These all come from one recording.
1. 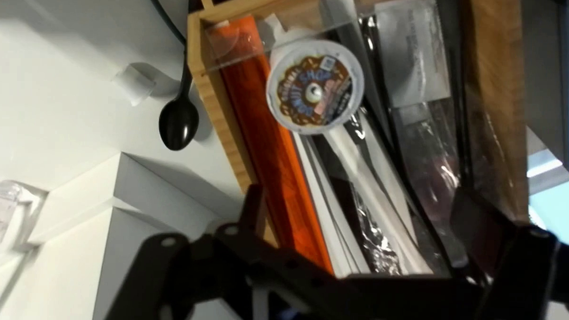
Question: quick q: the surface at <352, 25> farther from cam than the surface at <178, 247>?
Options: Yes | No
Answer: Yes

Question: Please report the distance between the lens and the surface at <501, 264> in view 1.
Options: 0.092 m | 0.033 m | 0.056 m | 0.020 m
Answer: 0.092 m

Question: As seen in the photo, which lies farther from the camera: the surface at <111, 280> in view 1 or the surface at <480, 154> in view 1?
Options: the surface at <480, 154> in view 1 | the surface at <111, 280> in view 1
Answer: the surface at <111, 280> in view 1

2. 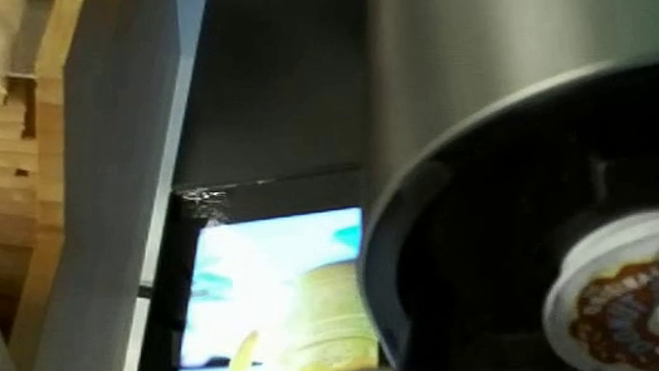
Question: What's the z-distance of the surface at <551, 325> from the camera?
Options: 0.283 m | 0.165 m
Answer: 0.165 m

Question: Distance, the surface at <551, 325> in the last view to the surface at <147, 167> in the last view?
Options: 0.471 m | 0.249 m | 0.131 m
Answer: 0.249 m

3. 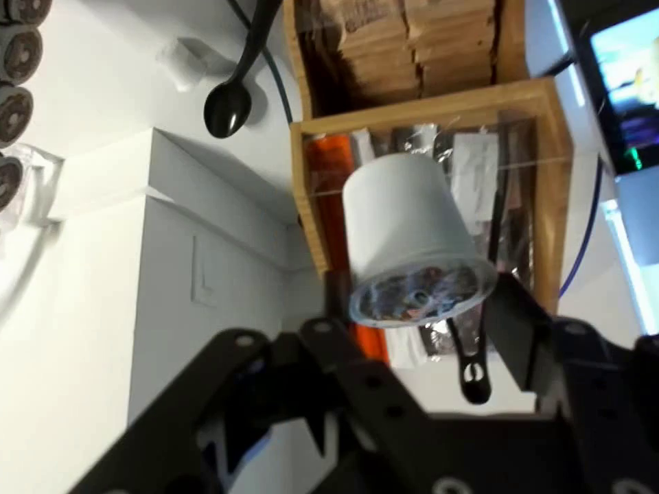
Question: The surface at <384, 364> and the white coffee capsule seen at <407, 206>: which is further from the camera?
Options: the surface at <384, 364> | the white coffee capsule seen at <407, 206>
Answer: the white coffee capsule seen at <407, 206>

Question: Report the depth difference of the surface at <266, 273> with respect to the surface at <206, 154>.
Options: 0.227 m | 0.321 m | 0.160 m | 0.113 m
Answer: 0.160 m

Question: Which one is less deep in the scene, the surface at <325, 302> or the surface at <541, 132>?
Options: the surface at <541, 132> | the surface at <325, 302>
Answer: the surface at <325, 302>

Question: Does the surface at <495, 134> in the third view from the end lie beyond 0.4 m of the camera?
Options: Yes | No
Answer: No

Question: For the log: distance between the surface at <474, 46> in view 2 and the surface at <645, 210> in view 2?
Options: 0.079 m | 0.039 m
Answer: 0.039 m

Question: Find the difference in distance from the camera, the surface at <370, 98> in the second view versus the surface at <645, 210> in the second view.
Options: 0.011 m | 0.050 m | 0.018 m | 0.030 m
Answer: 0.030 m

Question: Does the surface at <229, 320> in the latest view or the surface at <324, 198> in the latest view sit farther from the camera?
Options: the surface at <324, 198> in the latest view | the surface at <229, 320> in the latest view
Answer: the surface at <229, 320> in the latest view

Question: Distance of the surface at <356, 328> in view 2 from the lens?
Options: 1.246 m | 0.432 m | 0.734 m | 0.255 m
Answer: 0.255 m

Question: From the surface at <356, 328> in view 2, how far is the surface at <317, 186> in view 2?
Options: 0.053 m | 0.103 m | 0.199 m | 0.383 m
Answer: 0.053 m

